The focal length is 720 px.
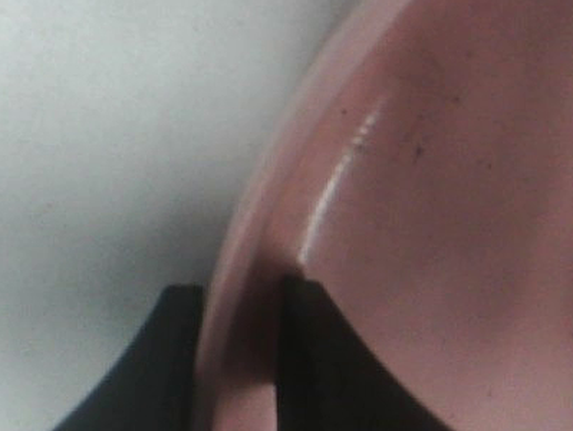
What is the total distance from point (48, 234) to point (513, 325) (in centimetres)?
8.2

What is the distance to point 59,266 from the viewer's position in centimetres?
11.8

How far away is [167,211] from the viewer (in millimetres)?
118

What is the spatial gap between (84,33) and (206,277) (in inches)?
1.79

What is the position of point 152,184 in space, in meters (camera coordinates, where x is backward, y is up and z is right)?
(-0.116, 0.005, -0.022)

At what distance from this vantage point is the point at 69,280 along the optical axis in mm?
120

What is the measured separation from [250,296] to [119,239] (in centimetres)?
2.4

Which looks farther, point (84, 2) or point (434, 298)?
point (434, 298)

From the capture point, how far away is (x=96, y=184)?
11.5 cm

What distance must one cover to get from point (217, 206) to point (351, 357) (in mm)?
38

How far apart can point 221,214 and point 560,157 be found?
0.187 ft

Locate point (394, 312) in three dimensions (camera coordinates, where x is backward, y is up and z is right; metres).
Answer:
(-0.127, -0.016, 0.018)

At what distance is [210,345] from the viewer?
0.388 feet

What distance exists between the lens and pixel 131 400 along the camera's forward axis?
82 mm

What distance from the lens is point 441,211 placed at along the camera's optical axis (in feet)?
0.40

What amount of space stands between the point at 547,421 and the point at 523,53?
0.226 ft

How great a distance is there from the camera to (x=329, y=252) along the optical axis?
12.1 centimetres

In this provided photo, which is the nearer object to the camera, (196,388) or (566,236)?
(196,388)

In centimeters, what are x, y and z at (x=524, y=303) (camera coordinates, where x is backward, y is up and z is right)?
(-13.1, -1.5, 4.2)

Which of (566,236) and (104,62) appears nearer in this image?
(104,62)

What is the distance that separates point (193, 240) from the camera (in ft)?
0.40
